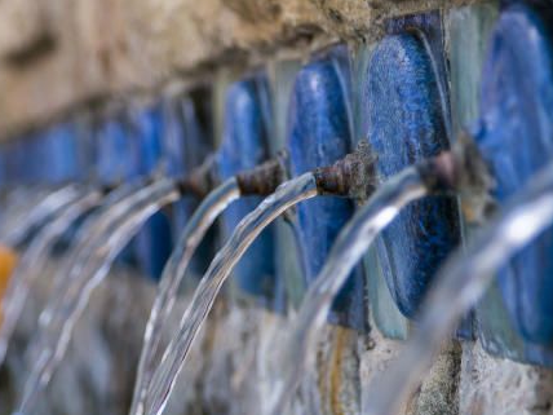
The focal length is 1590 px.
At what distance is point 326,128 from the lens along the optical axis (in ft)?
4.25

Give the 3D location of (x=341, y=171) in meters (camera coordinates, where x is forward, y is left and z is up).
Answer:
(1.17, -0.05, 0.03)

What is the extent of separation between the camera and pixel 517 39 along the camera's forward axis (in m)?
0.88

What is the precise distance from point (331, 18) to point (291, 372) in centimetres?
45

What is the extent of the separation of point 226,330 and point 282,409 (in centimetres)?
82

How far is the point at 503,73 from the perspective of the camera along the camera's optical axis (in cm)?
90

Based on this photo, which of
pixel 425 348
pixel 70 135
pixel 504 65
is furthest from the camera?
pixel 70 135

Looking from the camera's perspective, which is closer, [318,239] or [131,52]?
[318,239]

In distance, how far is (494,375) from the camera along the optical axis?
3.36ft

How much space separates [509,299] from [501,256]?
0.18 metres

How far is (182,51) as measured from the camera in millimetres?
1886

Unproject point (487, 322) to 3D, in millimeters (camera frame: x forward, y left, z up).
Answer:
(1011, -133, -73)

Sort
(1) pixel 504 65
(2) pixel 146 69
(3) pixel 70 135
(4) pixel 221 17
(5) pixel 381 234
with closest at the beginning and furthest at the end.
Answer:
(1) pixel 504 65
(5) pixel 381 234
(4) pixel 221 17
(2) pixel 146 69
(3) pixel 70 135

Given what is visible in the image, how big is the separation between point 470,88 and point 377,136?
0.15m

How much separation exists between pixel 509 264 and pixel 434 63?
21 cm

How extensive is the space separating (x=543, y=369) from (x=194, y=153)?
37.7 inches

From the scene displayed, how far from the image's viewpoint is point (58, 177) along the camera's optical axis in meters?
2.99

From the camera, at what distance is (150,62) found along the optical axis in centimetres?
211

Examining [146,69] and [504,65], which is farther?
[146,69]

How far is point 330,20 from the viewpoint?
133 centimetres

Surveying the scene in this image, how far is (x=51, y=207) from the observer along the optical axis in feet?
8.27

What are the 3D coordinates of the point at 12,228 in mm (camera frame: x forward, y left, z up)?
(2762, 462, -36)
